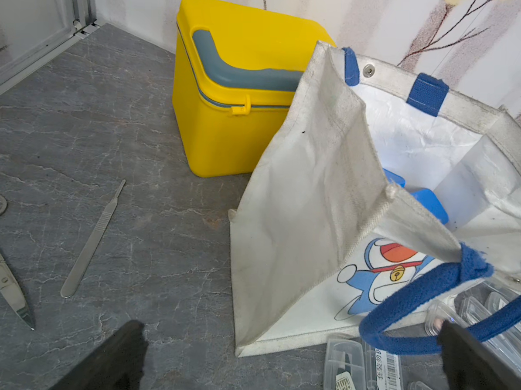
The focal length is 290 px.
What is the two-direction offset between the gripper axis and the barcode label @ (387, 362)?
To line the gripper up with the barcode label @ (387, 362) in its own frame, it should move 10.3 centimeters right and 22.7 centimeters down.
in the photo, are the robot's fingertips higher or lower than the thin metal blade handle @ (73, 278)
The robot's fingertips are lower in the photo.
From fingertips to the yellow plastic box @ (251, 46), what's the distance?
The yellow plastic box is 28.7 centimeters away.
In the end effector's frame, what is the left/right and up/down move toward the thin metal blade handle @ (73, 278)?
In gripper coordinates, pointing the fingers straight at the thin metal blade handle @ (73, 278) calls for a shift of 19.5 centimeters left and 11.2 centimeters down.
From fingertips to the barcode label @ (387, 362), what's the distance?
The barcode label @ (387, 362) is 28.2 centimeters away.
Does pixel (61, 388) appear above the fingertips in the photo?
No.
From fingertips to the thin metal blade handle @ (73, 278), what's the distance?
The thin metal blade handle @ (73, 278) is 26.0 centimeters away.
